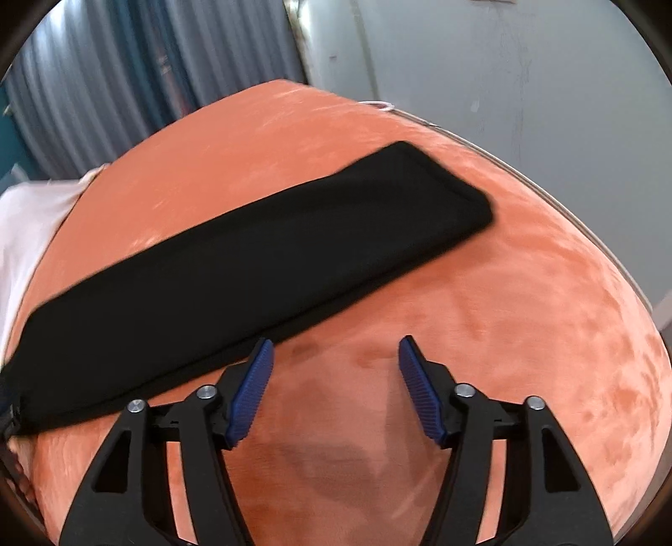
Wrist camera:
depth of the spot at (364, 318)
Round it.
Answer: About 14 centimeters.
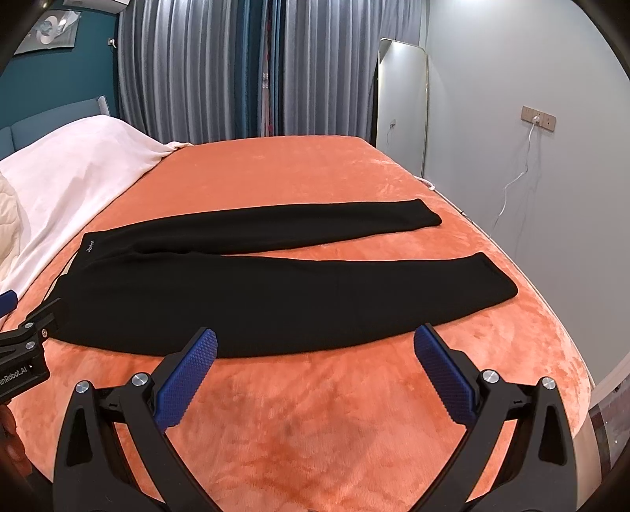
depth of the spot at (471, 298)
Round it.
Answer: About 31 centimeters.
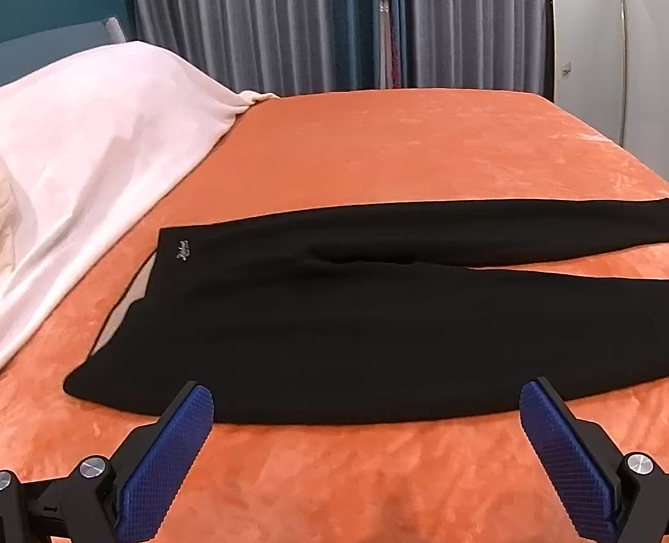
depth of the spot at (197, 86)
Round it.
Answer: About 107 centimeters.
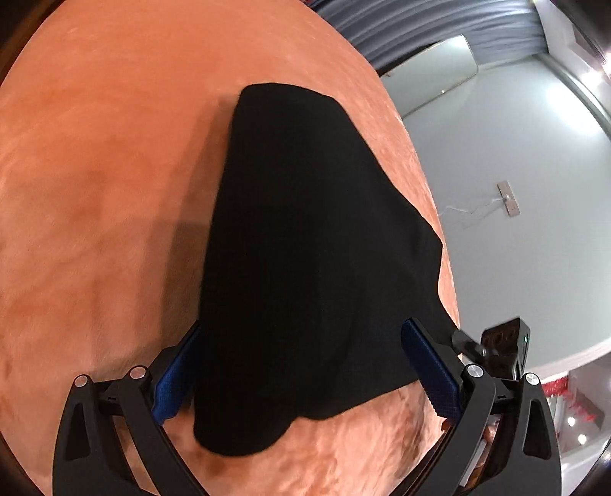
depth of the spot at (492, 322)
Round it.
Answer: About 104 centimeters.
